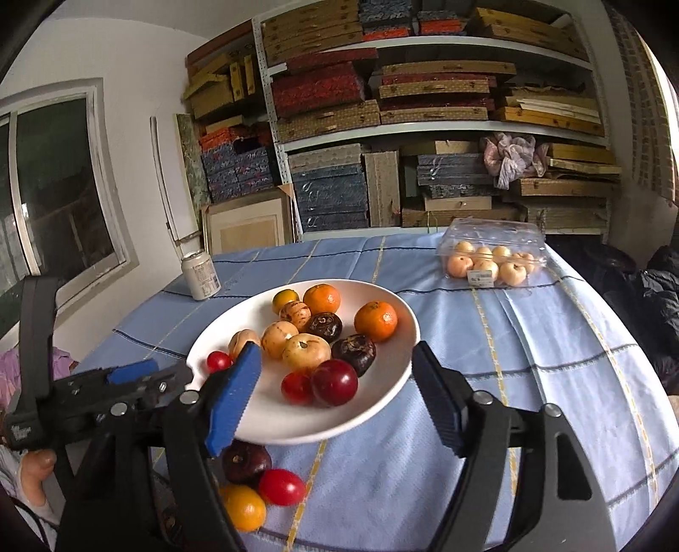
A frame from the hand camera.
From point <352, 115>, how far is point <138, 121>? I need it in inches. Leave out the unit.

48.3

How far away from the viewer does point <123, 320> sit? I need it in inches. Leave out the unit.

16.3

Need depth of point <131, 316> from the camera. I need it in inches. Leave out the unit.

16.9

